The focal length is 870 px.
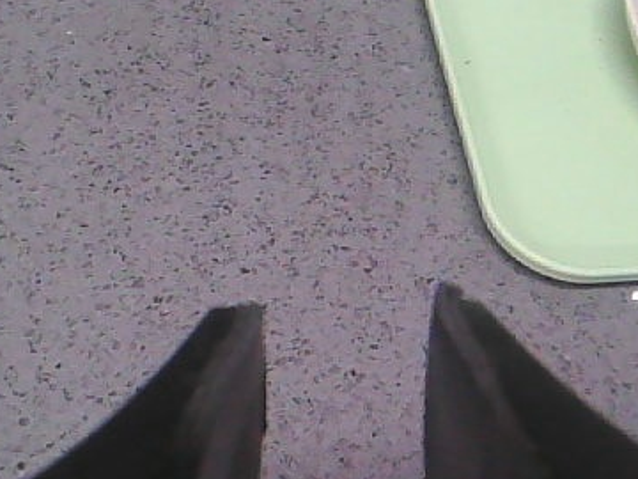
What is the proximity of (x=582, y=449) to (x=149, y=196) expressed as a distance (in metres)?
0.265

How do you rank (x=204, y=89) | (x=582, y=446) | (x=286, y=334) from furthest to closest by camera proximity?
(x=204, y=89)
(x=286, y=334)
(x=582, y=446)

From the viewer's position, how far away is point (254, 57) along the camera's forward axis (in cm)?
37.1

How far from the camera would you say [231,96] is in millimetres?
358

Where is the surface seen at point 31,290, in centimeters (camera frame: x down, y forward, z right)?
(1.7, 30.3, -9.8)

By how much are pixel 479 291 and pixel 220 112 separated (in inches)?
4.97

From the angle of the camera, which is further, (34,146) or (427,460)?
(34,146)

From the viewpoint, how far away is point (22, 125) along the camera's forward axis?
1.117ft

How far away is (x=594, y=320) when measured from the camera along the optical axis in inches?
12.36

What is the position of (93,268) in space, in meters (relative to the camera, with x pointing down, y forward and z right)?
(0.010, 0.309, -0.079)

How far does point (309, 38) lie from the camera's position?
0.380m

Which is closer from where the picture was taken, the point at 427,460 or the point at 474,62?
the point at 427,460

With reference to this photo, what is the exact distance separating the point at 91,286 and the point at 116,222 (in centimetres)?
2.7

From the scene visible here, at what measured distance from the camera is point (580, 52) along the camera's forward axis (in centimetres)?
38.7

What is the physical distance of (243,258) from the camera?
0.316 m

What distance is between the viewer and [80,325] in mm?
297

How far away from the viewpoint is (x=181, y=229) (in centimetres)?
32.1

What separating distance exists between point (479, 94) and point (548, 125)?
3.2cm

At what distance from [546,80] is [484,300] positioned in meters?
0.117

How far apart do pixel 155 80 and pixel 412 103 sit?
0.355 ft

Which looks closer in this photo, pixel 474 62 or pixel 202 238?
pixel 202 238

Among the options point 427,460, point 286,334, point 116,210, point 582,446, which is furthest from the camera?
point 116,210

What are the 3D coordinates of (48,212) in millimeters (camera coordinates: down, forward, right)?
(-10, 320, -98)
